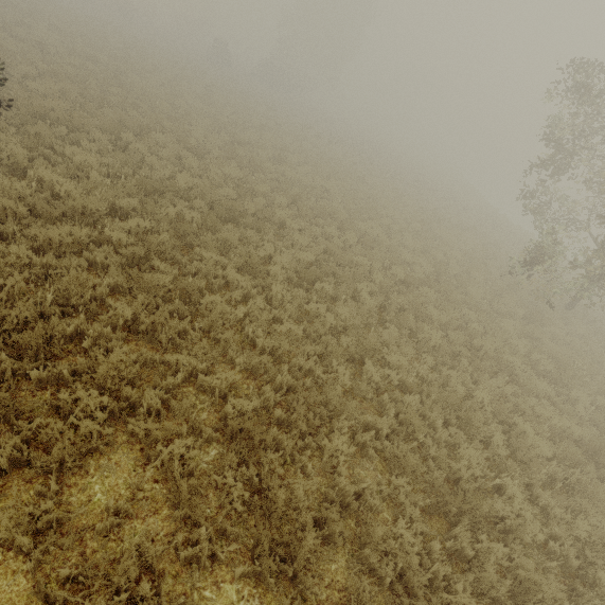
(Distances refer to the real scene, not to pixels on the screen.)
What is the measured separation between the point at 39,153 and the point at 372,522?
433 inches

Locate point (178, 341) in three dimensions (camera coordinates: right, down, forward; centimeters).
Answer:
(-213, 68, 578)

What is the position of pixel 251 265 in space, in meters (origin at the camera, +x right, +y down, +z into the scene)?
(-1.23, -0.88, 8.16)

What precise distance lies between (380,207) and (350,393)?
47.2ft

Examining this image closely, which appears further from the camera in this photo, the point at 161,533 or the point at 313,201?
the point at 313,201

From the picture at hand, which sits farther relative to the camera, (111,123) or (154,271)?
(111,123)

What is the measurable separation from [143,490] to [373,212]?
48.7 ft

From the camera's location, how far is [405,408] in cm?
642

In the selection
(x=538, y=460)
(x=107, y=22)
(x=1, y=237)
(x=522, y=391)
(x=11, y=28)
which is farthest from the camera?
(x=107, y=22)

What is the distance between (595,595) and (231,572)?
5544 mm

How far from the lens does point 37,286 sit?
574cm

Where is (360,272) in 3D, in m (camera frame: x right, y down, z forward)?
(1.71, -0.86, 10.02)

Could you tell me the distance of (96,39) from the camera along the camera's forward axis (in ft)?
74.2

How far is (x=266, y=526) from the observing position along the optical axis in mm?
3483

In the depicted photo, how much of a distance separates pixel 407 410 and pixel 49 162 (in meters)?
10.8

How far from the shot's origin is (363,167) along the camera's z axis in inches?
1032

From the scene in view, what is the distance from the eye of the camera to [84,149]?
392 inches

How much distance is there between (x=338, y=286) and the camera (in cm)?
909

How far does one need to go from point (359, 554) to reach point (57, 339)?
5.06 m

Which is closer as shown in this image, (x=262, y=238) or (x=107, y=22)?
(x=262, y=238)

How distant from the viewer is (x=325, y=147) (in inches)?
1011

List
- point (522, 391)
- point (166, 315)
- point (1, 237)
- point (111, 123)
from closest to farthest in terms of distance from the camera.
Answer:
point (166, 315) < point (1, 237) < point (522, 391) < point (111, 123)
